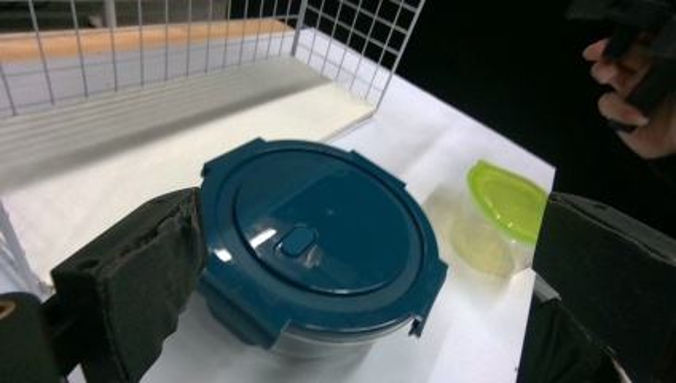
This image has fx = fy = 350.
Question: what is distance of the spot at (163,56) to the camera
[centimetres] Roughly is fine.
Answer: 39

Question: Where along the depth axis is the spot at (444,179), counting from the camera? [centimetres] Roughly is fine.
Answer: 41

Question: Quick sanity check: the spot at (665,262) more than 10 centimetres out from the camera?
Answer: Nope

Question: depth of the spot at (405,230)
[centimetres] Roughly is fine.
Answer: 22

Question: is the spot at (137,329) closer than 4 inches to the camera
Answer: Yep

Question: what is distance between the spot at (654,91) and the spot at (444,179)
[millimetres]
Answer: 208

